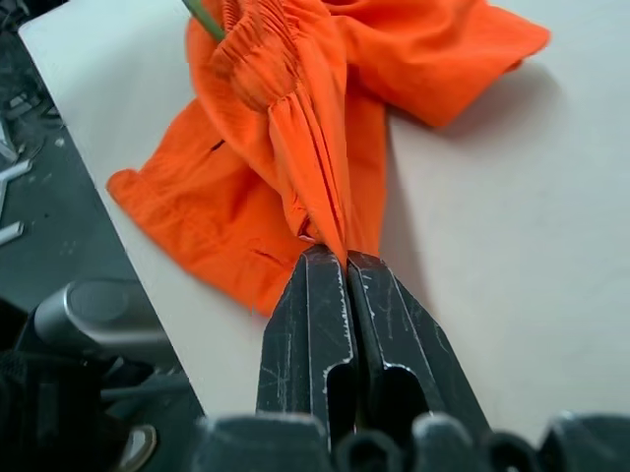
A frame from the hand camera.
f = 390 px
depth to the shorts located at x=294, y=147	4.0 in.
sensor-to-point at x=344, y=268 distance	3.1 in.
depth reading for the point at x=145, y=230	8.9 in.
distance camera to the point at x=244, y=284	7.3 in.
